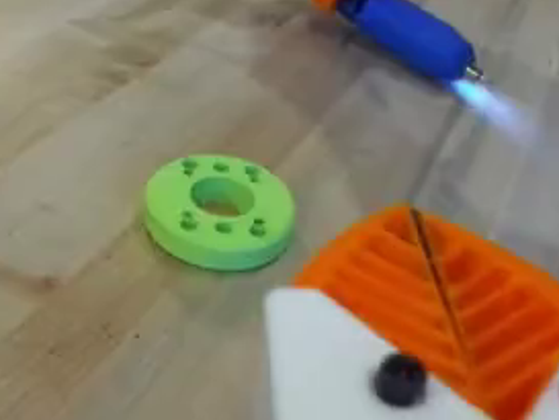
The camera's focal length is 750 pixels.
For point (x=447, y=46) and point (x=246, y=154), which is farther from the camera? Point (x=447, y=46)
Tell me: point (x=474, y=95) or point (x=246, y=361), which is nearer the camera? Point (x=246, y=361)
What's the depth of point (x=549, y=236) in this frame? 19.8 inches
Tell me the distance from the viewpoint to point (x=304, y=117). 22.1 inches
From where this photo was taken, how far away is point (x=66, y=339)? 13.9 inches
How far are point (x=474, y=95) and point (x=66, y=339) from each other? 16.8 inches
